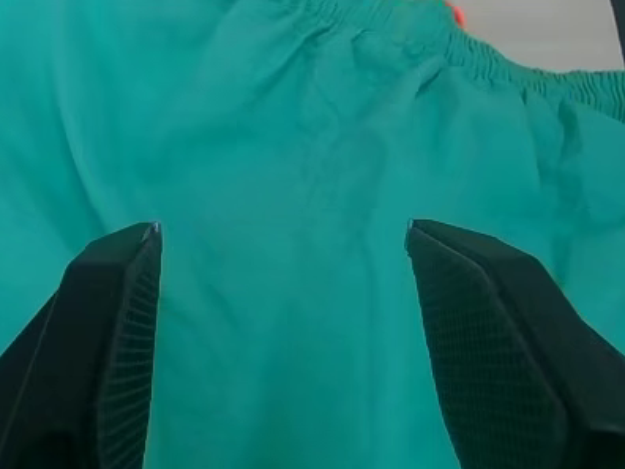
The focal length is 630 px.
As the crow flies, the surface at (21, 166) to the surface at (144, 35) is 0.07 m.
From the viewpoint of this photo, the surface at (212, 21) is 0.24 m away.
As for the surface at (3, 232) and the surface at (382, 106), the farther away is the surface at (382, 106).
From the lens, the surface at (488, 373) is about 0.08 m away.
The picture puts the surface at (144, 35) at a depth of 0.23 m.
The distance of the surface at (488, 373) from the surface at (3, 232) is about 0.17 m.
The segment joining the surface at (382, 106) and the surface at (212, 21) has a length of 0.08 m.
